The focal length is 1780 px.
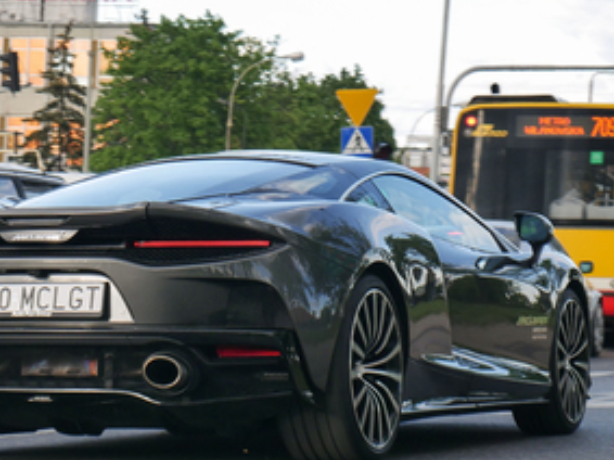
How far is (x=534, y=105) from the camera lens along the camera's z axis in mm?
23481

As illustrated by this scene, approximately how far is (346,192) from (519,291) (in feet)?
5.45

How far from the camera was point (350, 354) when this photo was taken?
22.9ft

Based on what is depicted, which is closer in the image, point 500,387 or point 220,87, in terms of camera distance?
point 500,387

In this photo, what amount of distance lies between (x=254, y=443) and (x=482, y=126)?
1563 cm

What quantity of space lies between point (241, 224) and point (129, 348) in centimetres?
63

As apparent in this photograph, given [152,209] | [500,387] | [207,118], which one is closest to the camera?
[152,209]

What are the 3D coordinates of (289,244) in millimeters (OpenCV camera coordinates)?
(-66, 53, 6736)

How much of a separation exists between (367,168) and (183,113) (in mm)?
65354

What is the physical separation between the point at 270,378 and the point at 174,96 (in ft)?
220

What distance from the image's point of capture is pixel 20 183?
37.5 ft

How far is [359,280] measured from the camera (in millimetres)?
7109

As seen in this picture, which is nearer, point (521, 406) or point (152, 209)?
point (152, 209)

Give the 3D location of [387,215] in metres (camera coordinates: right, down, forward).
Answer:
(0.34, -0.06, 7.63)

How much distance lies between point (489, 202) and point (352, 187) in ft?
51.6

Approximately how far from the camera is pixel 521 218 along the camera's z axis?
9.43m

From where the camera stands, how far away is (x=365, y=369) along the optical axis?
7.17 meters

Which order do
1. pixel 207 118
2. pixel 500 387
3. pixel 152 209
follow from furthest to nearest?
pixel 207 118 → pixel 500 387 → pixel 152 209

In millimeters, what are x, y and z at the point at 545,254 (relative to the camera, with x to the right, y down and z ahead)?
(1271, 133, 9630)

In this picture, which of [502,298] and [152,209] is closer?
[152,209]

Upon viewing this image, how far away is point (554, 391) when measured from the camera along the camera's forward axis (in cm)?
925

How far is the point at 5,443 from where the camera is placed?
8.67m

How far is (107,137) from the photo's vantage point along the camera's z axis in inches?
2980
